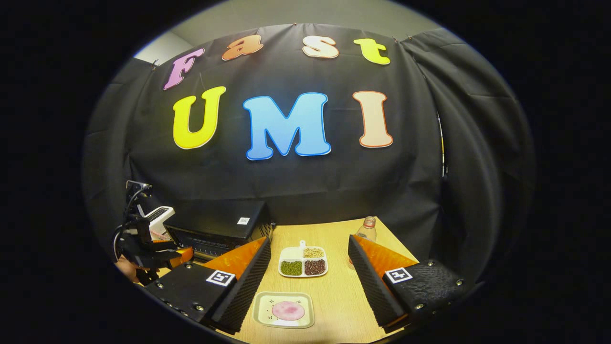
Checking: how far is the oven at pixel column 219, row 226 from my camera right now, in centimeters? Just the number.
36.5
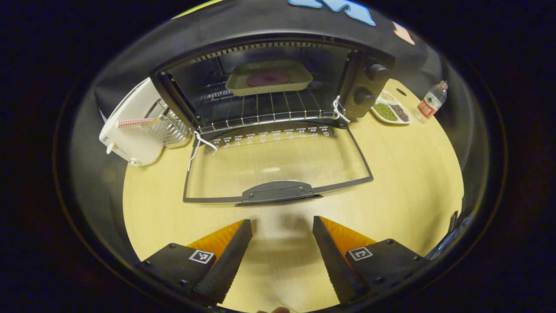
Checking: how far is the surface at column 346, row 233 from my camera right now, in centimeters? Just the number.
9.5
